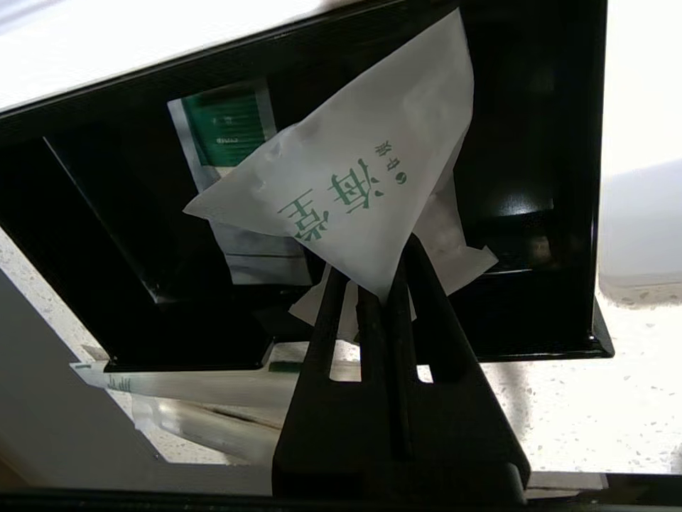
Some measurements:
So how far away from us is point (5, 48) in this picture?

118mm.

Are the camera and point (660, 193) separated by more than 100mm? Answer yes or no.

Yes.

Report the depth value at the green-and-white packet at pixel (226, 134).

171mm.

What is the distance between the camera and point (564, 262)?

169mm.

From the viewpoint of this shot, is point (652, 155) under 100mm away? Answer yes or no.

No.

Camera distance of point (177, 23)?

106mm.

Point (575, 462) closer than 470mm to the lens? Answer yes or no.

Yes.

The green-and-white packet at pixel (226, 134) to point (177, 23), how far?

65mm.

